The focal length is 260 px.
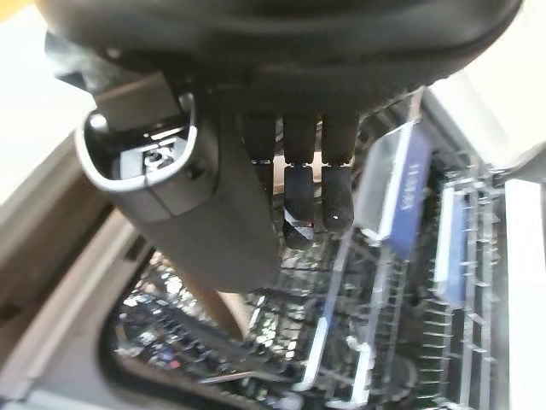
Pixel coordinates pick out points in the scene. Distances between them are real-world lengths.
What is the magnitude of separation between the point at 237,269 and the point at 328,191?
2.45 inches

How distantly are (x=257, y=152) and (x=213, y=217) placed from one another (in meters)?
0.06

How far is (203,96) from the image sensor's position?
0.174 feet

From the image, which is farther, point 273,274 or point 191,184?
point 273,274

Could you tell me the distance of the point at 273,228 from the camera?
0.09 metres

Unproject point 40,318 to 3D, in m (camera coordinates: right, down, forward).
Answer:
(-0.119, 0.053, 0.131)

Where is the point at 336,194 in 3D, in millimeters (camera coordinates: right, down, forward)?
(31, -9, 124)

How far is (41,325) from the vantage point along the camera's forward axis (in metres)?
0.13

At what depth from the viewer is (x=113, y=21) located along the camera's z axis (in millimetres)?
40

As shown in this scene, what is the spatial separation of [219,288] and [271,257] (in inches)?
0.88

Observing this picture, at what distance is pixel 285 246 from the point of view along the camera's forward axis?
0.12 m

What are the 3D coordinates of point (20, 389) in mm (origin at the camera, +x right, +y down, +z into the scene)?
(-123, 85, 122)

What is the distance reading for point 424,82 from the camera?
5.6cm

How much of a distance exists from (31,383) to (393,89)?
0.20 m

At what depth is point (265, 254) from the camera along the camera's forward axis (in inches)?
3.41

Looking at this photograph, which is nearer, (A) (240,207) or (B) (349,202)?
(A) (240,207)

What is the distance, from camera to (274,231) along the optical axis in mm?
93

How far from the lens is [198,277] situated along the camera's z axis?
8.1 centimetres

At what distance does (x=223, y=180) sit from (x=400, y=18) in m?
0.04

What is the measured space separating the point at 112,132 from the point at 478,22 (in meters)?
0.07
